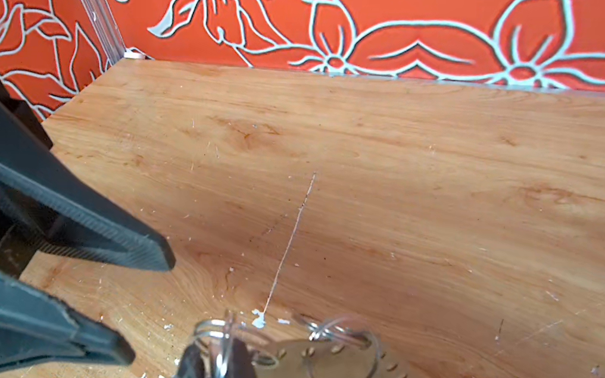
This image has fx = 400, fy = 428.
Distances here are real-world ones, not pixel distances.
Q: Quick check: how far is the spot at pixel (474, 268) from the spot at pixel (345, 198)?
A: 12.5 cm
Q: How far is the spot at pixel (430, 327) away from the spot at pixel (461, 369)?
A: 3.1 cm
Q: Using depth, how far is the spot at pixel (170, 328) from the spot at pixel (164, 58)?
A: 59.5 cm
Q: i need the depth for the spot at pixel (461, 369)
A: 32.2 cm
